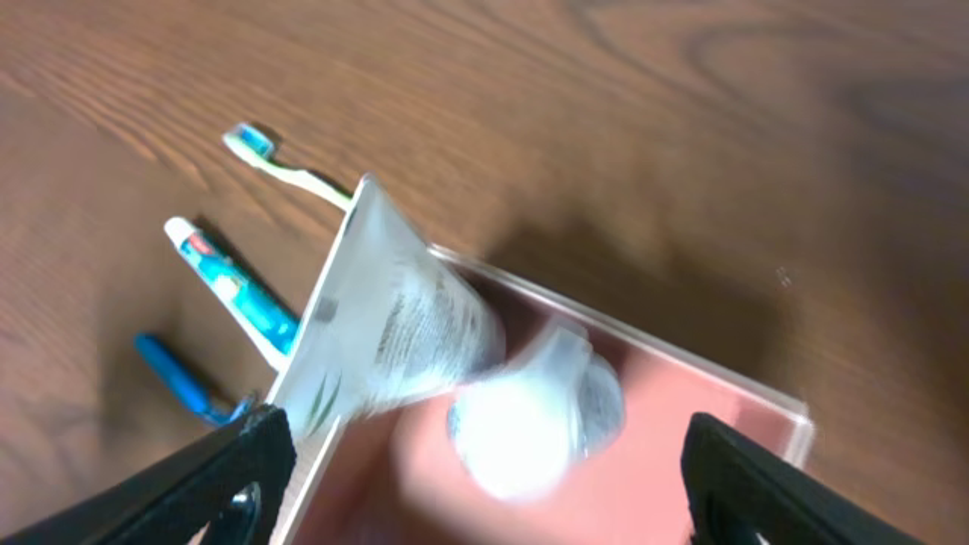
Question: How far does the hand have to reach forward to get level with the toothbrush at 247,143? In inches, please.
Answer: Roughly 12.4 in.

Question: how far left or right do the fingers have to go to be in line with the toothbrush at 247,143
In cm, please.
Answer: I'd say 18.3 cm left.

